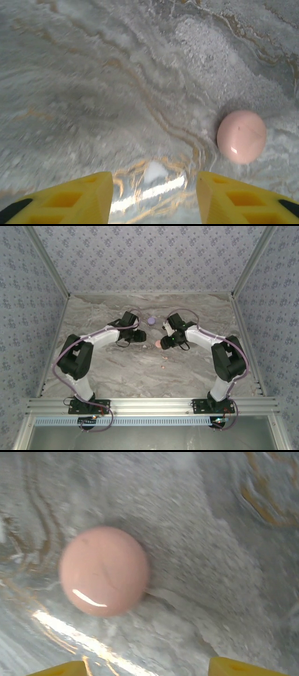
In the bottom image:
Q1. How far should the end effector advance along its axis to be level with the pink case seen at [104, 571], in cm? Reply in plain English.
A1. The forward offset of the pink case seen at [104, 571] from the gripper's fingertips along the approach axis is 4cm.

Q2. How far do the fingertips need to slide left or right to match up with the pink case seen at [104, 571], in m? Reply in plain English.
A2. The side offset from the fingertips to the pink case seen at [104, 571] works out to 0.02m left.

